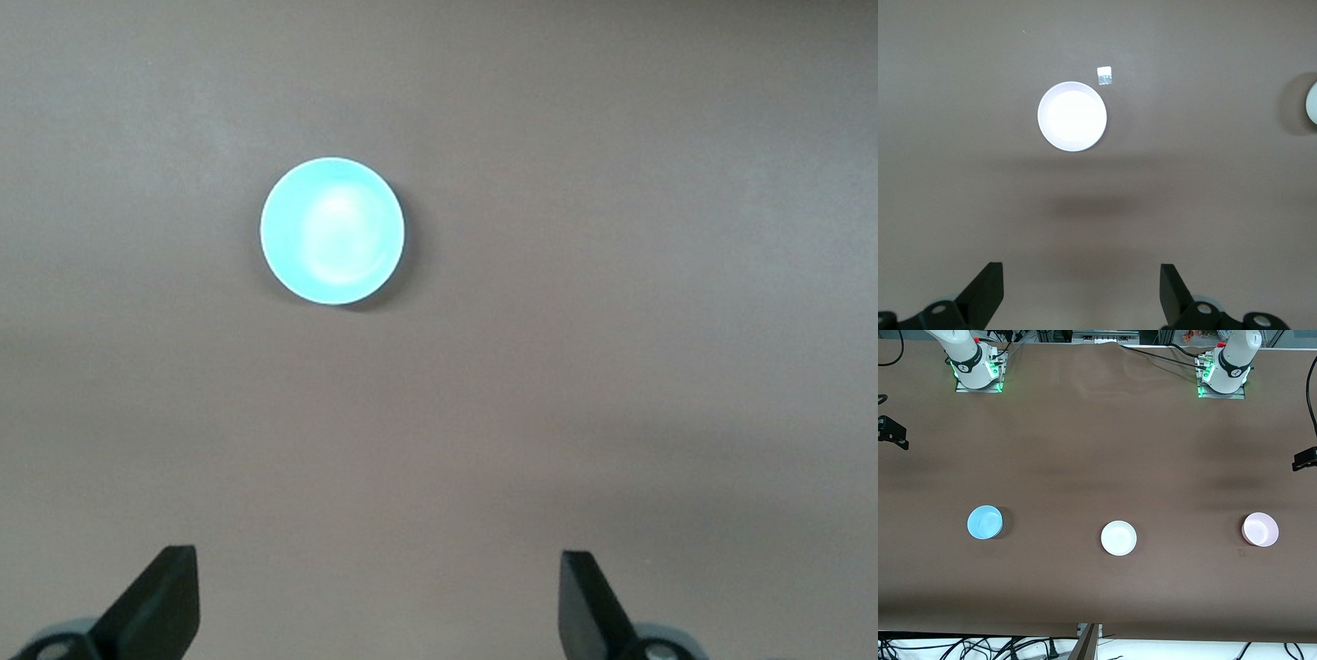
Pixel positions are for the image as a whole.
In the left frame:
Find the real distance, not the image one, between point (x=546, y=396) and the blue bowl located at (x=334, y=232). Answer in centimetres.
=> approx 24 centimetres
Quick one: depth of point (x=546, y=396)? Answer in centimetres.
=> 56 centimetres.
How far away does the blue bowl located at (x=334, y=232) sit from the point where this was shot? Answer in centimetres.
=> Depth: 55 centimetres.
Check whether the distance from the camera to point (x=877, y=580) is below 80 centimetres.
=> Yes
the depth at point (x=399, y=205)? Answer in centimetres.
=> About 55 centimetres from the camera.
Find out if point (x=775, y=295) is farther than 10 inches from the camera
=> Yes
